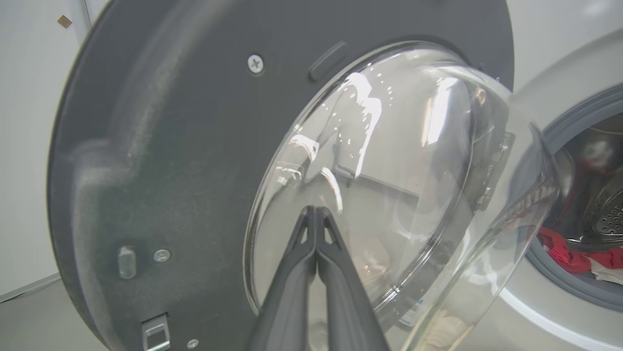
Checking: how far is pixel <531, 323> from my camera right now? 0.391 m
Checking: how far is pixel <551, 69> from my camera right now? 0.297 m
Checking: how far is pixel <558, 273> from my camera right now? 0.360 m
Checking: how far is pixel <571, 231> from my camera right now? 0.368 m
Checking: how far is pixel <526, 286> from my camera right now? 0.390 m
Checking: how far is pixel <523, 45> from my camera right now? 0.297 m
